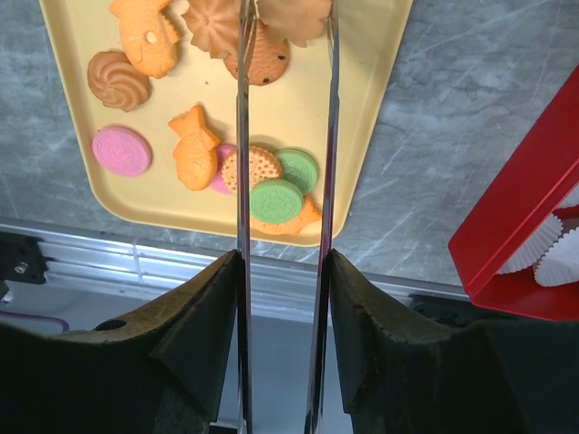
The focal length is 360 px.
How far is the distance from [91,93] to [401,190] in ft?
0.83

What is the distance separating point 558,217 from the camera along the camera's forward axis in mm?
284

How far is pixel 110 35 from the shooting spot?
0.24 m

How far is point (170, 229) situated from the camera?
35.3 cm

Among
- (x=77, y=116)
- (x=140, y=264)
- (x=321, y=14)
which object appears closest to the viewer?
(x=321, y=14)

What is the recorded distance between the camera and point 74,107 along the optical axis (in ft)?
0.86

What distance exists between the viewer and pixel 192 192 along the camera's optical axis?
1.045 ft

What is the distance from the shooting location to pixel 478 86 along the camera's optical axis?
24.5 cm

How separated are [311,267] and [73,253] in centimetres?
25.4

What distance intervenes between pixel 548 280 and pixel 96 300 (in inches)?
19.24

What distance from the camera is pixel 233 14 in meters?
0.21

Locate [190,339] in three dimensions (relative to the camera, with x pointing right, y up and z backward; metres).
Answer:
(-0.023, -0.028, -0.084)

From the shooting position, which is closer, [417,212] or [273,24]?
[273,24]

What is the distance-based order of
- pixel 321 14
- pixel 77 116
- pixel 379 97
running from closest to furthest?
pixel 321 14 < pixel 379 97 < pixel 77 116

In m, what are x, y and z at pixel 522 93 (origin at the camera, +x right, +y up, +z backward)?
(0.163, 0.087, -0.245)

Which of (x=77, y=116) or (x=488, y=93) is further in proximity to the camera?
(x=77, y=116)

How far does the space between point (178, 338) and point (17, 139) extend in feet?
1.03

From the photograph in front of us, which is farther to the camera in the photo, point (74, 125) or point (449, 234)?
point (449, 234)

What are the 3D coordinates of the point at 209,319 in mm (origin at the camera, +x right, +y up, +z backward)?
(-22, -29, -100)

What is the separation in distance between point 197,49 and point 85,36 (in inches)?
2.95

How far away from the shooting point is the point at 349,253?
0.36m

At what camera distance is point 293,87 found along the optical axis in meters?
0.25

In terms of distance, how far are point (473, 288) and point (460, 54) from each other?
0.18m
